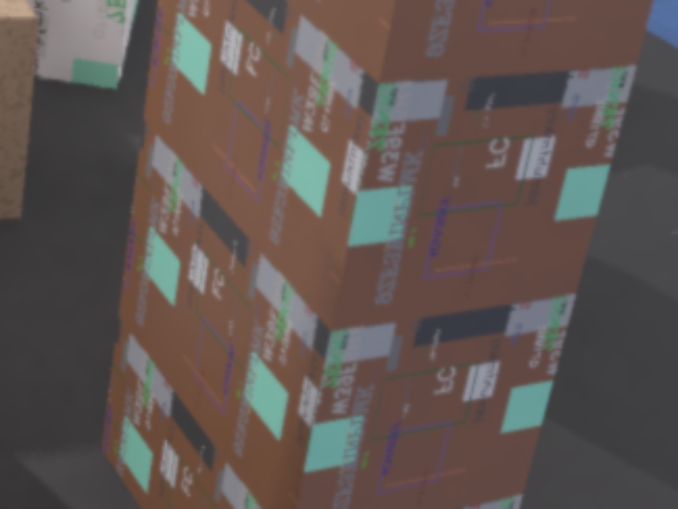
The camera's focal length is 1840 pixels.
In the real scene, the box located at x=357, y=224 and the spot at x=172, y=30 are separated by 3 inches, point to point.
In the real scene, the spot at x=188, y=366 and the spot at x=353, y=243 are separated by 3 inches, point to point.
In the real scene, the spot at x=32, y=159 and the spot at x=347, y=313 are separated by 11 inches, point to point.
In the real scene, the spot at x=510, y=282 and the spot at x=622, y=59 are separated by 2 inches, point to point.
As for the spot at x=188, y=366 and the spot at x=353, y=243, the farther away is the spot at x=188, y=366.
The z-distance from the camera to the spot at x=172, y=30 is 17 inches.
